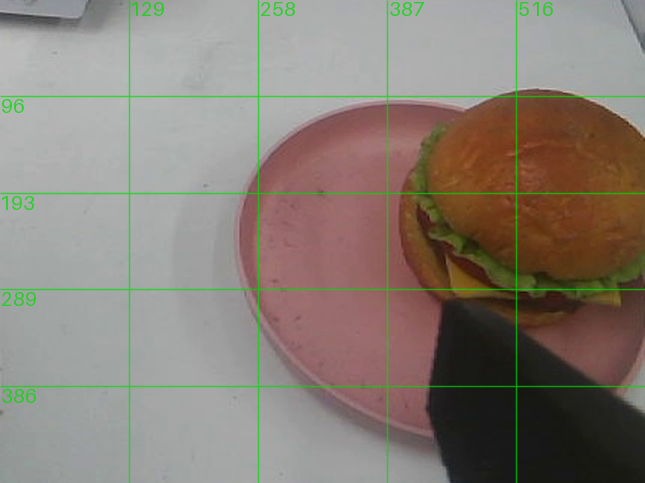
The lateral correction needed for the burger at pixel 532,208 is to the right.
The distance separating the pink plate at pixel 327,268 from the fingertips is 0.296 metres.
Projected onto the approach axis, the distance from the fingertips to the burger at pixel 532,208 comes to 0.208 metres.
